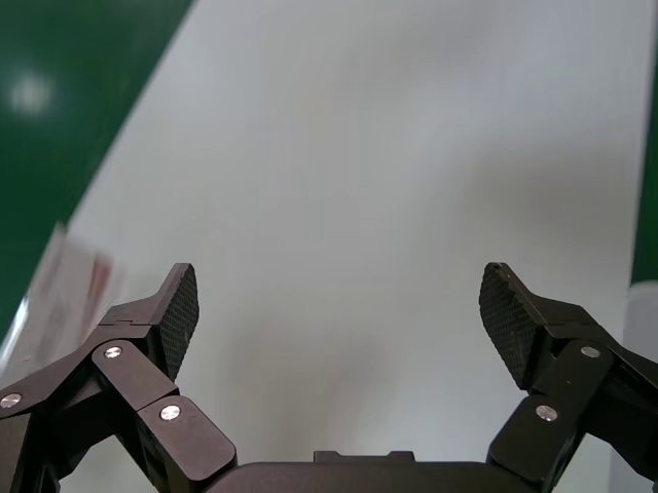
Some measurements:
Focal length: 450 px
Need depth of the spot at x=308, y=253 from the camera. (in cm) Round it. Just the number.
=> 47
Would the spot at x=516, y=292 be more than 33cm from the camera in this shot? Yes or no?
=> No
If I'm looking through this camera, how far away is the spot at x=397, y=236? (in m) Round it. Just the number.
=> 0.48
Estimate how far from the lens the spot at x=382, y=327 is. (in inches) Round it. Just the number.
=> 18
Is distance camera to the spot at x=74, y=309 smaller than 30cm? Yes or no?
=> No
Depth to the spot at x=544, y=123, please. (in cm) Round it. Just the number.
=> 54
